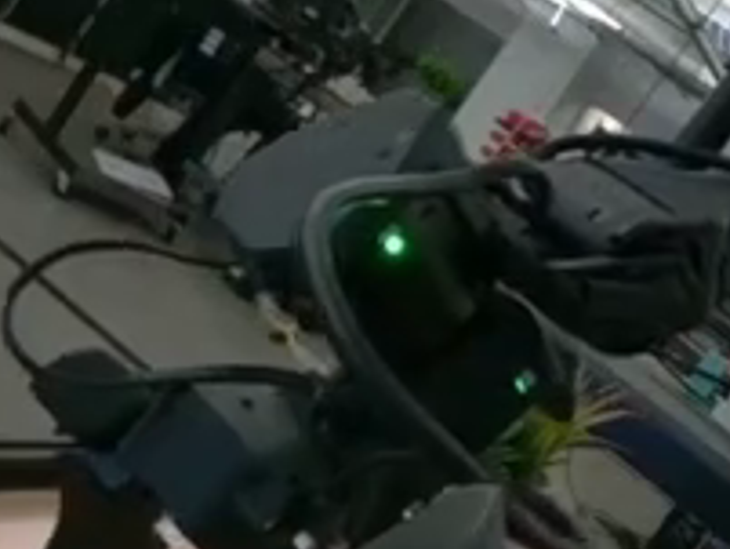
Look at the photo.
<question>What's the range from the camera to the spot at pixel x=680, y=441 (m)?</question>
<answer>Around 1.13 m.</answer>
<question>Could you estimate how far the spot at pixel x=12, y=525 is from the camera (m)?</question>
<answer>Around 0.60 m.</answer>
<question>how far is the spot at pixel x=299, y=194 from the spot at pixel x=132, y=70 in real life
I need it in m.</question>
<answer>Around 5.10 m.</answer>
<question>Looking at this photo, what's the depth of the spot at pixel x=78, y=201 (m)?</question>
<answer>Around 4.59 m.</answer>
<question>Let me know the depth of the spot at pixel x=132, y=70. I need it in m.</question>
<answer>Around 5.33 m.</answer>
